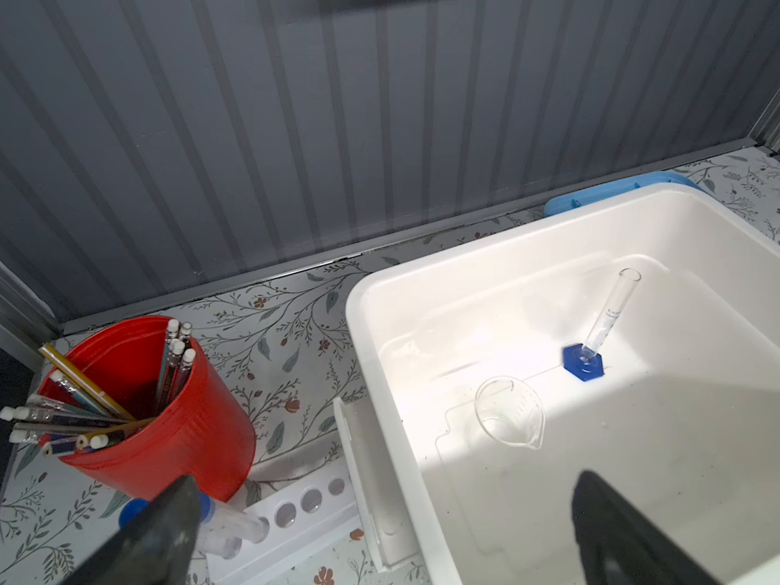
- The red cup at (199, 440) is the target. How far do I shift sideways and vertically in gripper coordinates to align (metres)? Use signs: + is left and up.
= [0.137, -0.151]
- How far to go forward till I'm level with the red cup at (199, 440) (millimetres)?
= 152
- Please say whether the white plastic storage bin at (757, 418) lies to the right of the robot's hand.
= Yes.
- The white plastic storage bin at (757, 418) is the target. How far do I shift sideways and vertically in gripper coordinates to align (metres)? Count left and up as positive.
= [-0.313, -0.159]
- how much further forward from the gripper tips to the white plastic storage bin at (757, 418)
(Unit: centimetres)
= 17.3
